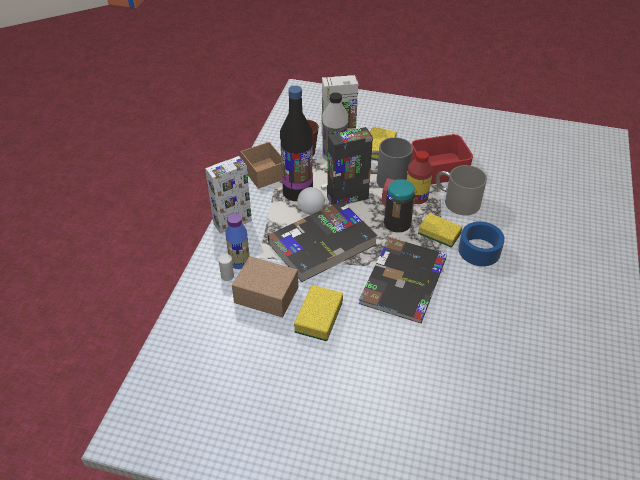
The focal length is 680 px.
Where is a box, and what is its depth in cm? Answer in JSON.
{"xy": [228, 192], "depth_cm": 154.7}
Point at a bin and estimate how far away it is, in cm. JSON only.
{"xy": [261, 162], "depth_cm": 179.9}
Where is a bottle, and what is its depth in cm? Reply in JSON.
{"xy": [420, 176], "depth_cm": 162.8}
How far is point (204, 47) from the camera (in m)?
3.805
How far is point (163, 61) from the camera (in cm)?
370.0
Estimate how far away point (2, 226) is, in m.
2.802
